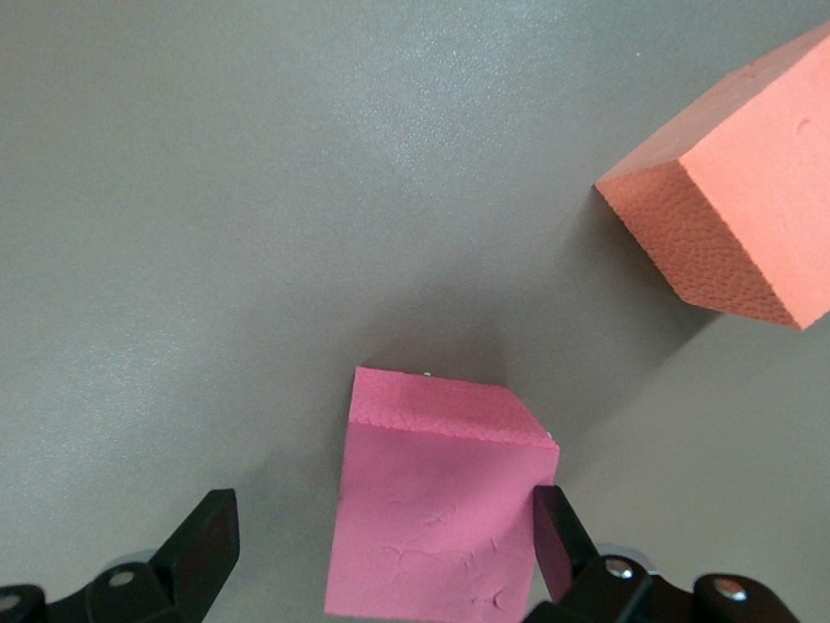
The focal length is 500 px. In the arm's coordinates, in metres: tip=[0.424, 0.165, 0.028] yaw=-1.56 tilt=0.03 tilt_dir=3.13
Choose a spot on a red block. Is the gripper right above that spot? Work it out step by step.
Red block: at (441, 521)
Going straight down, the gripper lands at: (385, 496)
Offset right in the picture ~ 0.017 m
Offset up in the picture ~ 0.005 m (measured in the arm's xy plane; from this camera angle, the point appears below the landing spot)
Picture right, in the arm's axes = (cos(yaw), sin(yaw)) = (cos(-1.56), sin(-1.56)) = (0.011, -1.000)
Picture up, in the arm's axes = (-sin(yaw), cos(yaw)) = (1.000, 0.011)
Move = offset right * picture right + offset up * picture up = 0.017 * (0.011, -1.000) + 0.005 * (1.000, 0.011) = (0.005, -0.017) m
Goal = tip + move = (0.424, 0.165) + (0.005, -0.017) = (0.429, 0.148) m
Length of the move = sqrt(0.005**2 + (-0.017)**2) = 0.018 m
Lined up (within 0.02 m)? 0.018 < 0.02, so yes
